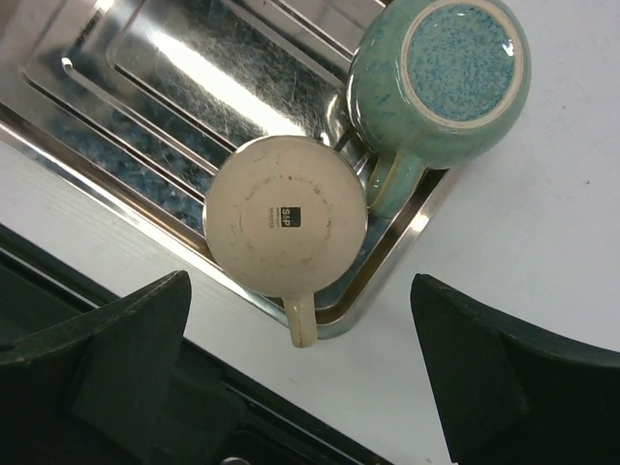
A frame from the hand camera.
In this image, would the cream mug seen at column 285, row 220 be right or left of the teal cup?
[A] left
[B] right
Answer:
A
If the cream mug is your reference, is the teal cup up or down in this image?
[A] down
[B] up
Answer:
B
